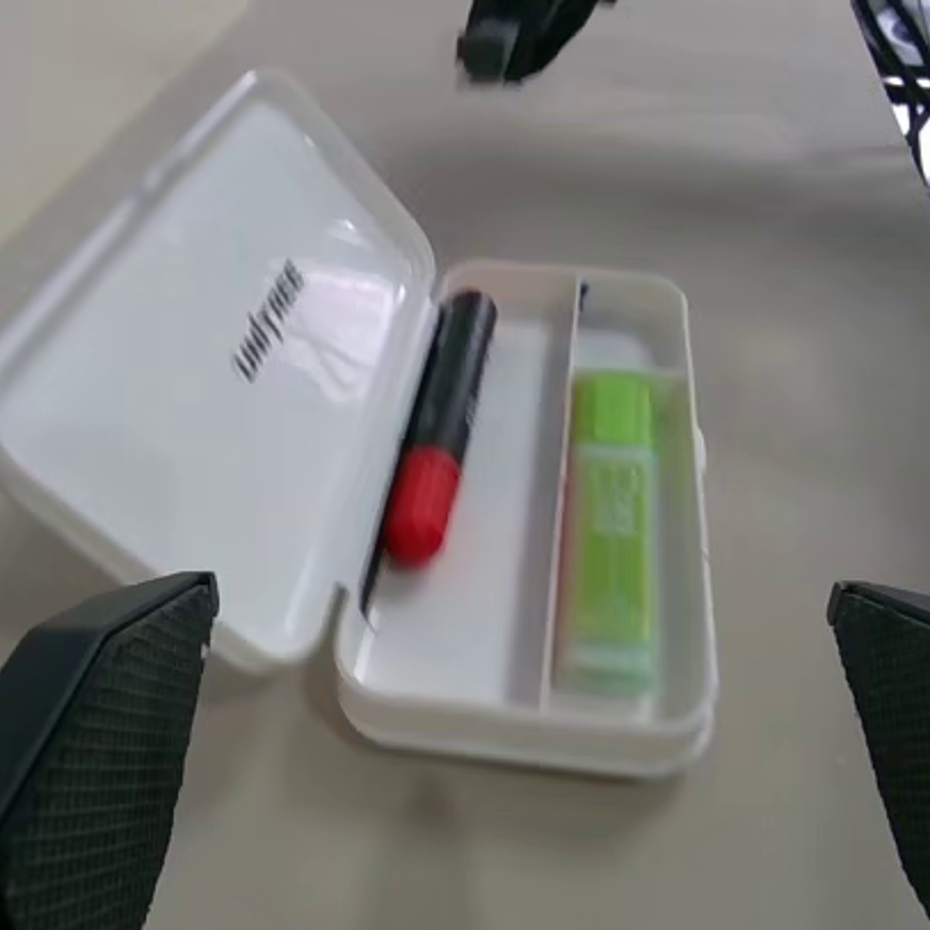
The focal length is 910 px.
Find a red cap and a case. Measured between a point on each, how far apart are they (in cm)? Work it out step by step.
Red cap: at (417, 515), depth ~ 23.5 cm
Case: at (195, 398), depth ~ 20.7 cm
Difference in the image plane ~ 5.6 cm
Depth difference = 23.5 - 20.7 = 2.8 cm
Distance = sqrt(difference in the image plane**2 + depth difference**2) = sqrt(5.6**2 + 2.8**2) = 6.3 cm
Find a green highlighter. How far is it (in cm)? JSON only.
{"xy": [606, 645], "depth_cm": 21.0}
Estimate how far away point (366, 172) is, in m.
0.30
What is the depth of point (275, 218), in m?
0.26
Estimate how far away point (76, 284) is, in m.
0.19
